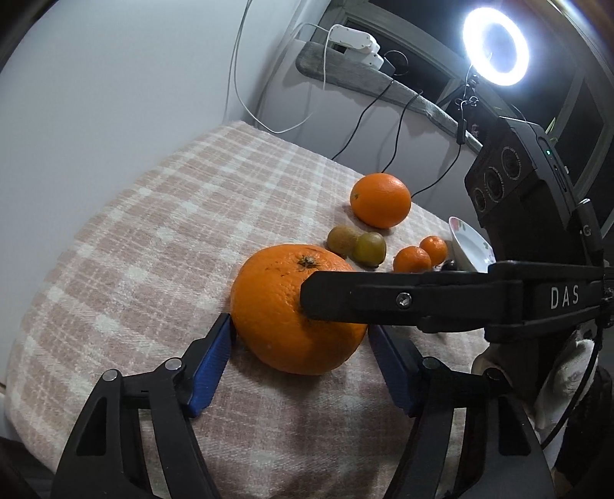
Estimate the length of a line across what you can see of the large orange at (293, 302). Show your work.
Actual size ≈ 6.4 cm
Opposite edges: (280, 244), (311, 375)
Size in the image = √((311 − 280)² + (375 − 244)²) = 135 px
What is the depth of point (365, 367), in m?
0.138
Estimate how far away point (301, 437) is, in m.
0.095
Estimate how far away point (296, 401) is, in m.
0.109
